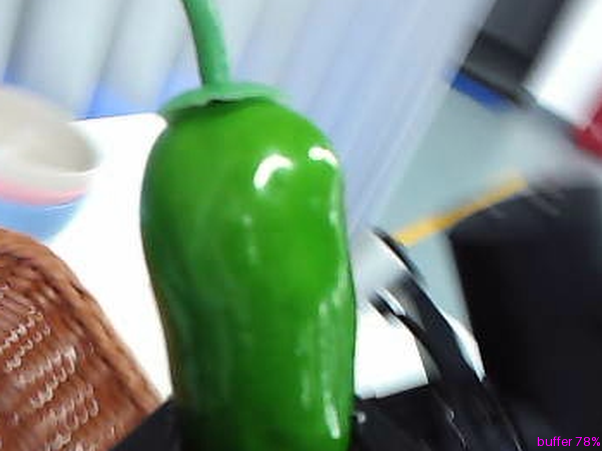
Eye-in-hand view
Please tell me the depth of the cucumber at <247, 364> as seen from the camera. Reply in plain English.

The cucumber at <247, 364> sits about 97 millimeters away.

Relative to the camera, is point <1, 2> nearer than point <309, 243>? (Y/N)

N

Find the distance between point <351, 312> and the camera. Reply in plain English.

It's 105 millimeters away.

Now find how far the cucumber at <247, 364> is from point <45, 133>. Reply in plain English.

Roughly 667 millimeters.

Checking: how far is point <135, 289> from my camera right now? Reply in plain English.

Around 710 millimeters.

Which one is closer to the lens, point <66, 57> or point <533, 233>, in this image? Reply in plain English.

Point <533, 233> is the nearer one.

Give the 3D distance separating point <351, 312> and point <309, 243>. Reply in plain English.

Straight line: 14 millimeters.

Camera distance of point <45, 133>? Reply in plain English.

716 millimeters or so.

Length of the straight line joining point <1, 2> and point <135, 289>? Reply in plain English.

Close to 331 millimeters.

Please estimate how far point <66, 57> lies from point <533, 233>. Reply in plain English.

Estimated: 728 millimeters.

